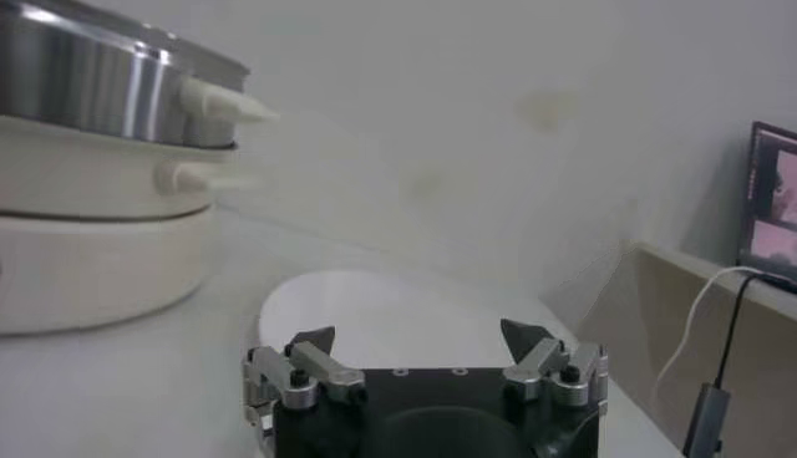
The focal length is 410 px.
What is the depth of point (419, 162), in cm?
70.6
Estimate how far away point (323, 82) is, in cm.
67.1
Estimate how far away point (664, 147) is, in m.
0.726
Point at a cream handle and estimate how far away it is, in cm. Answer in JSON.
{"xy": [208, 101], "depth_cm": 29.5}
